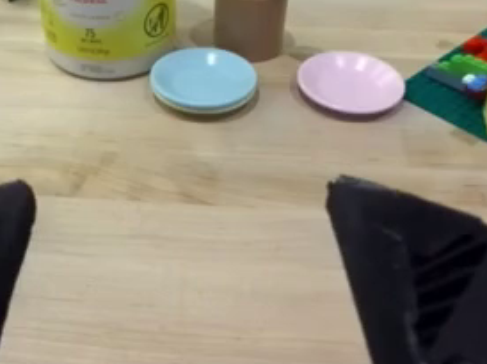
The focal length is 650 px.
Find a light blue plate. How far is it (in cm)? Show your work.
Location: (201, 77)
Edge pixels: (150, 79), (256, 79)
Size in pixels = 256 - 150 = 106 px
Physical size ≈ 7.9 cm
Distance from the camera = focal length × physical size / size in pixels = 650 × 7.9 / 106 = 48.4 cm
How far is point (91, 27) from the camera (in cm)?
47.4
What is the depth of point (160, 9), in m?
0.49
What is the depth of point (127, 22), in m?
0.47
